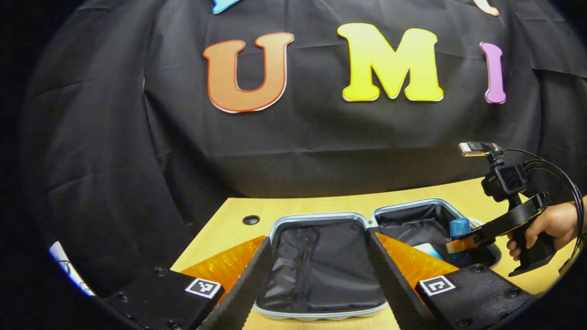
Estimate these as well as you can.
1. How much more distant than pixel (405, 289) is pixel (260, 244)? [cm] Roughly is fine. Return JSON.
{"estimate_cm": 7}
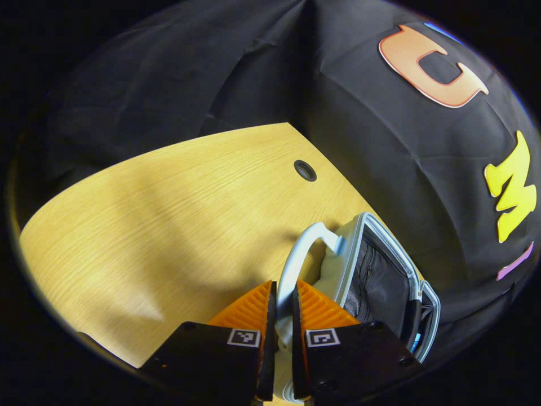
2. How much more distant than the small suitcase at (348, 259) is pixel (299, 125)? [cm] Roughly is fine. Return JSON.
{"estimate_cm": 25}
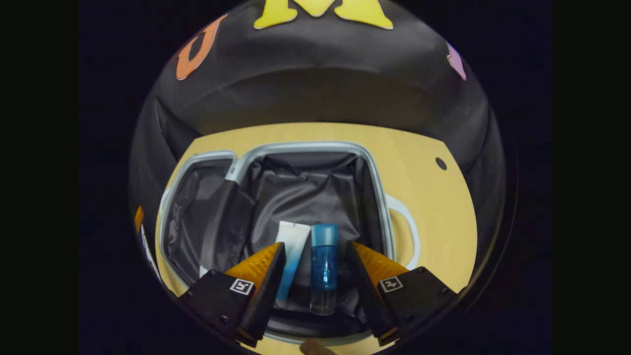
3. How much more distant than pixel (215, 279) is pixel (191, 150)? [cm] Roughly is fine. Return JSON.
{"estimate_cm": 35}
